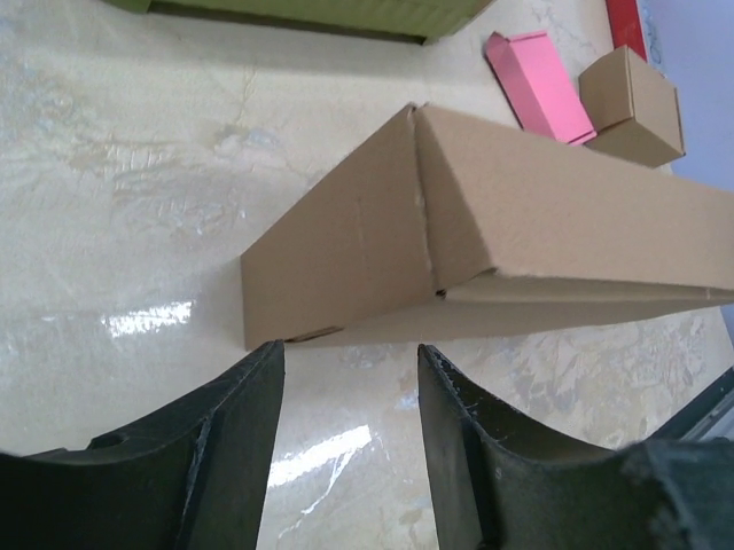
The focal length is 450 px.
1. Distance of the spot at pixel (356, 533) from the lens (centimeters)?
28.1 centimeters
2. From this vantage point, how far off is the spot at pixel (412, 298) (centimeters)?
13.3 centimeters
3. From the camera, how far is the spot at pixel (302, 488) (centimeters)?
26.9 centimeters
